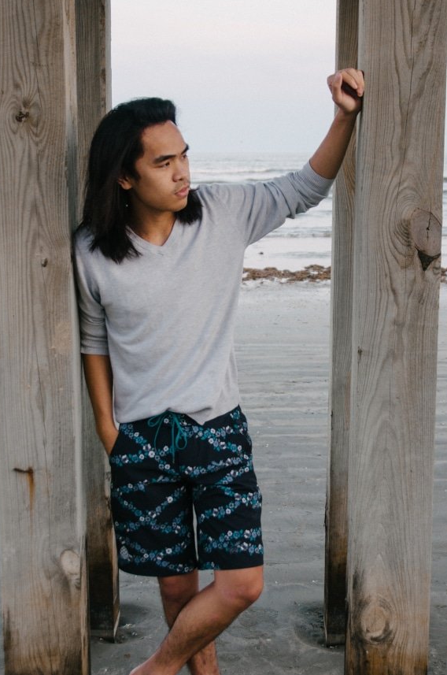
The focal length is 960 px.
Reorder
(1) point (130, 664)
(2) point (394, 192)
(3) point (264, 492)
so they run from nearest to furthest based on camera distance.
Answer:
(2) point (394, 192)
(1) point (130, 664)
(3) point (264, 492)

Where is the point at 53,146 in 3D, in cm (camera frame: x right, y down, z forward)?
(-46, -51, 256)

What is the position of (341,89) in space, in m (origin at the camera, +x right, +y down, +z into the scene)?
(0.32, -0.67, 2.58)

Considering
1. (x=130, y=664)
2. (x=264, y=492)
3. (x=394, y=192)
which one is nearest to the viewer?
(x=394, y=192)

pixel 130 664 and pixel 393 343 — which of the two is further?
pixel 130 664

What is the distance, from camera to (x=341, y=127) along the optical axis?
105 inches

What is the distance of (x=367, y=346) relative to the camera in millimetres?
2632

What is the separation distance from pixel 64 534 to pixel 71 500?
10 cm

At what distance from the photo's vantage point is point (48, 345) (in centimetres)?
265

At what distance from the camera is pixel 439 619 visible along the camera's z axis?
3.66 metres

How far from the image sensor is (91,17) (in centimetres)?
339

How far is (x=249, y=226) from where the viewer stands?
287 centimetres

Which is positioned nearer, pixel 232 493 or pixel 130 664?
pixel 232 493

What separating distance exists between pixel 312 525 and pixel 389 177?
2.41 metres

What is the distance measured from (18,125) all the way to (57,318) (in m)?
0.53

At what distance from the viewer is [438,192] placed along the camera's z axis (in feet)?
8.38

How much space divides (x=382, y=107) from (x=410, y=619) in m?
1.42

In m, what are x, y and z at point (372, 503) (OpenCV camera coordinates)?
(0.41, 0.46, 2.67)

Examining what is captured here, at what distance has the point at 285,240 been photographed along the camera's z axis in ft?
56.7

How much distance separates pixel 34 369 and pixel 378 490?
3.32ft

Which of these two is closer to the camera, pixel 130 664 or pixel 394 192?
pixel 394 192

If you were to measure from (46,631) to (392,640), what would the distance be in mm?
982

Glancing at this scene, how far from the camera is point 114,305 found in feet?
8.98
